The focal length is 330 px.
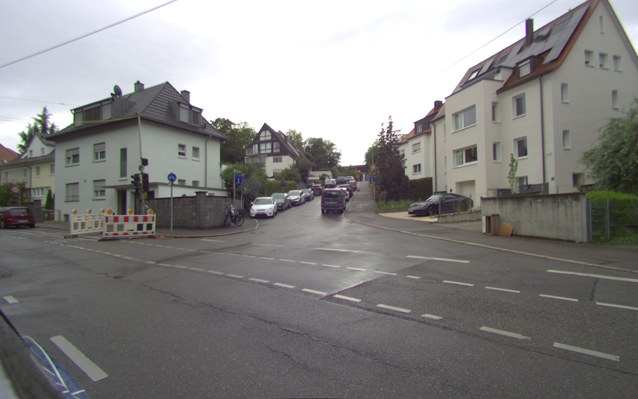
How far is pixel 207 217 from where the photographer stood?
17660mm

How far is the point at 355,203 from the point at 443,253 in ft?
91.8

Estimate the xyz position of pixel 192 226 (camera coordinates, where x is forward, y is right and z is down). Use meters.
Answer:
(17.65, -6.48, 1.44)

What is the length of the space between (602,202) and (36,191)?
2242 inches

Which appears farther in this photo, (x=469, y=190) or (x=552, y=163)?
(x=469, y=190)

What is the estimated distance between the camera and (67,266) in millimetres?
8595

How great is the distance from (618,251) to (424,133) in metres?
39.3

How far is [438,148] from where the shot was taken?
32.5 metres

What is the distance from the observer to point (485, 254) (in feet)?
28.1

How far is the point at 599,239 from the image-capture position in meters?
10.4

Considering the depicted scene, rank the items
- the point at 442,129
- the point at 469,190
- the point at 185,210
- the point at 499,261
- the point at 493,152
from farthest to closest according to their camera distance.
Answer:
the point at 442,129 → the point at 469,190 → the point at 493,152 → the point at 185,210 → the point at 499,261

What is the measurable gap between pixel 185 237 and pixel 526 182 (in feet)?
74.9

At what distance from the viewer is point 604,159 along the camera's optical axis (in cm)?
1249

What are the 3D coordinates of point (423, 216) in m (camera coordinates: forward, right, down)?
(21.90, 7.26, 1.14)

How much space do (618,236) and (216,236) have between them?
15008 mm

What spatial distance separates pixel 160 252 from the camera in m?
10.8

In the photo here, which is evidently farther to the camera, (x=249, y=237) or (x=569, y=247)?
(x=249, y=237)

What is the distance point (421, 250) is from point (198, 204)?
12.0 metres

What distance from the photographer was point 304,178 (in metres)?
53.4

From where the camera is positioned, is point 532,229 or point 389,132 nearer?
point 532,229

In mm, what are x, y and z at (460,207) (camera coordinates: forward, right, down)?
(20082, 8870, 539)

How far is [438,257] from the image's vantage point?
827 centimetres

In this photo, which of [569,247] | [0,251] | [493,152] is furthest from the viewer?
[493,152]
